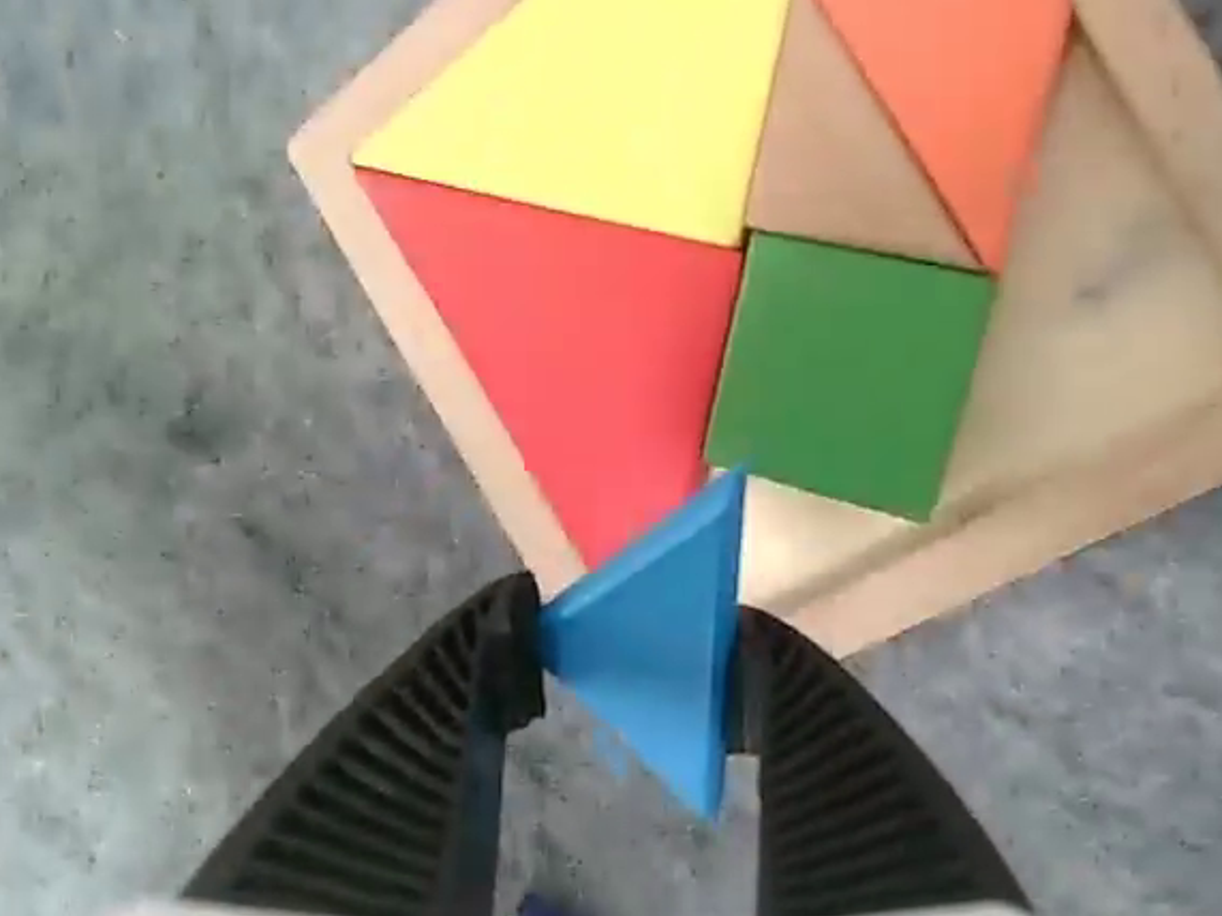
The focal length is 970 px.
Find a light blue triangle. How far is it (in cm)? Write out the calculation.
Location: (658, 649)
Edge pixels: (539, 632), (735, 644)
Span in the image = sqrt((735 - 539)**2 + (644 - 632)**2) = 196 px
Physical span ~ 2.5 cm
Distance from the camera = focal length * physical span / span in the image = 970 * 2.5 / 196 = 12.4 cm
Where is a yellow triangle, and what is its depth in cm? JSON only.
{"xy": [598, 97], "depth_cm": 16.9}
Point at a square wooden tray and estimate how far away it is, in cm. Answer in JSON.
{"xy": [1210, 236], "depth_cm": 14.6}
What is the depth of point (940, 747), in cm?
17.0
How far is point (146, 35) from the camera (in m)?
0.227
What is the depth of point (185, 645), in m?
0.244
